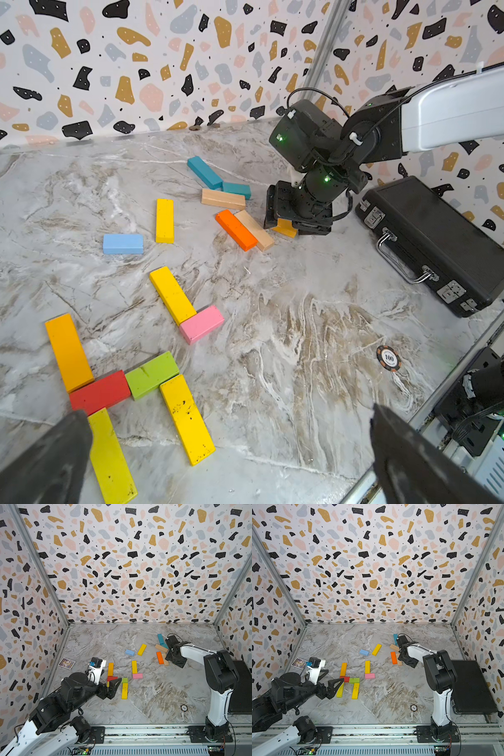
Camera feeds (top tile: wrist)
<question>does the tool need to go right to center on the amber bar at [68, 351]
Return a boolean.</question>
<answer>false</answer>
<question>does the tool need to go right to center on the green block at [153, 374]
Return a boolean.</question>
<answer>false</answer>
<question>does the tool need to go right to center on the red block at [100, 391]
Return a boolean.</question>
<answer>false</answer>
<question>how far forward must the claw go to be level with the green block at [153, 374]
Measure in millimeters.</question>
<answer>189 millimeters</answer>
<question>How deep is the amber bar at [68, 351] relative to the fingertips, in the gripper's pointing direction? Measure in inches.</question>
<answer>7.7 inches</answer>
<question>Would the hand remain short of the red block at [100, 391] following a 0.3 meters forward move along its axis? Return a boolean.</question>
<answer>false</answer>
